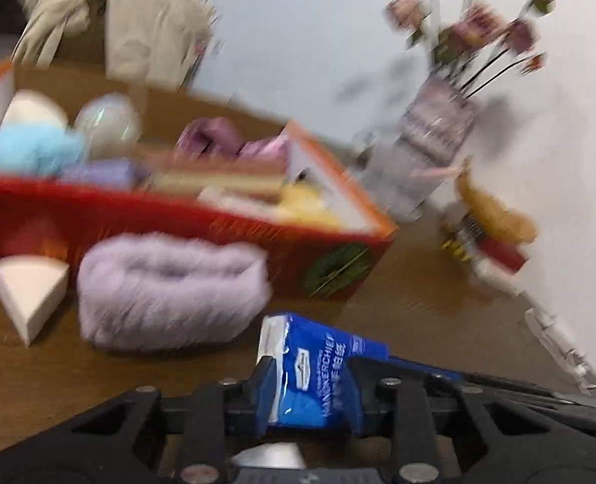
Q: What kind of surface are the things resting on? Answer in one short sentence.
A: They are resting on a brown tabletop.
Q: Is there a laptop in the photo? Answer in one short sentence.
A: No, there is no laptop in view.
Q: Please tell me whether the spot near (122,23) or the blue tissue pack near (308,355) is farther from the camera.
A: the spot near (122,23)
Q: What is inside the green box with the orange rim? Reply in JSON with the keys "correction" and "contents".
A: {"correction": "The box with the orange rim is red on the outside, not green.", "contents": "An assortment of soft-looking items in colours such as light blue, purple and yellow"}
